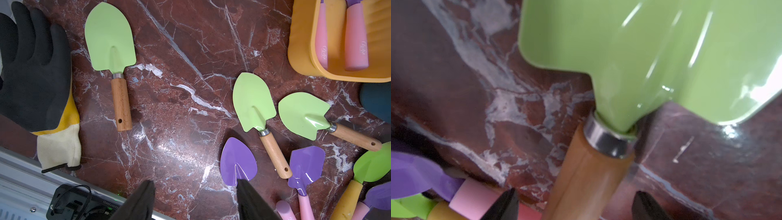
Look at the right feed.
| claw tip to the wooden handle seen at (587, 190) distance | 0.032 meters |
